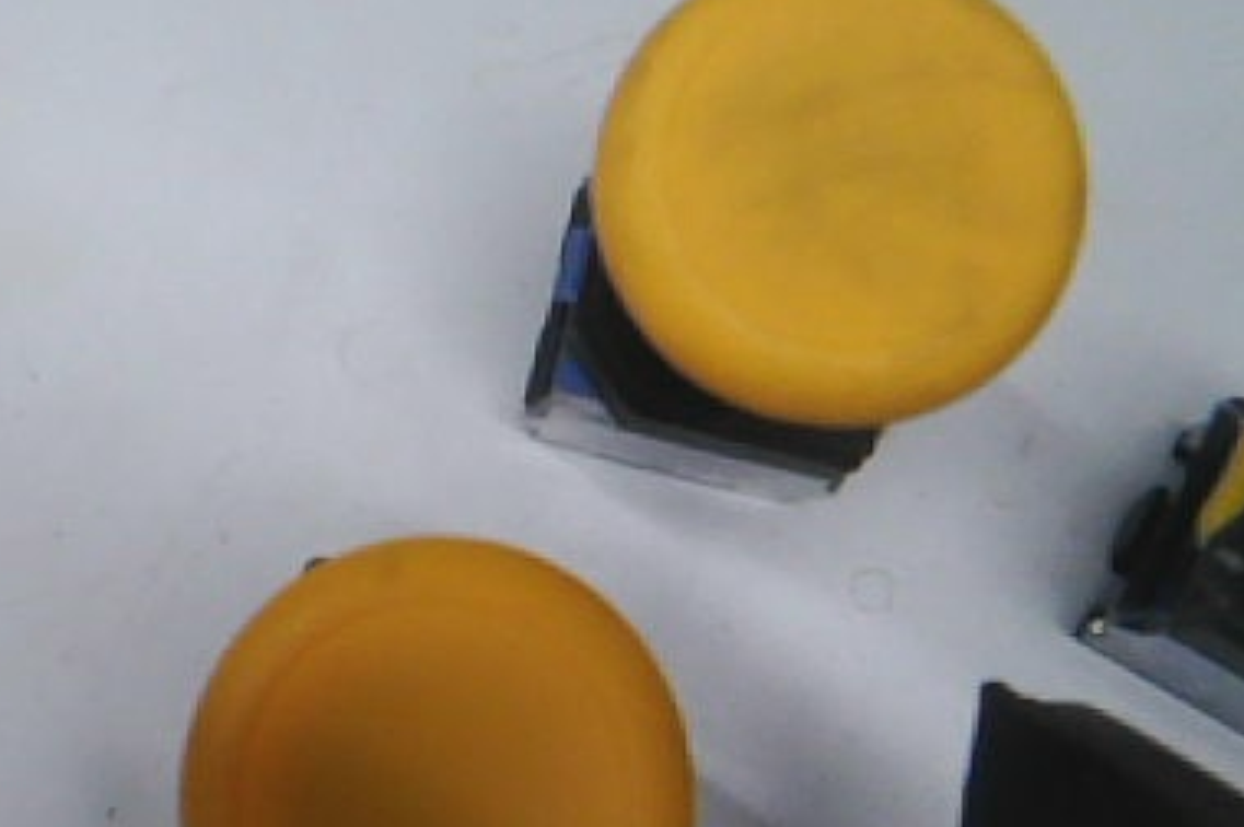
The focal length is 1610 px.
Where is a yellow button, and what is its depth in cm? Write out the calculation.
Position in the image: (438, 795)
Edges: (182, 804), (690, 804)
Apparent span = 690 - 182 = 508 px
Actual span ~ 3.7 cm
Distance = focal length * actual span / apparent span = 1610 * 3.7 / 508 = 11.7 cm
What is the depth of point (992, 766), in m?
0.105
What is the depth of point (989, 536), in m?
0.195
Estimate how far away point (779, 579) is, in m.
0.194
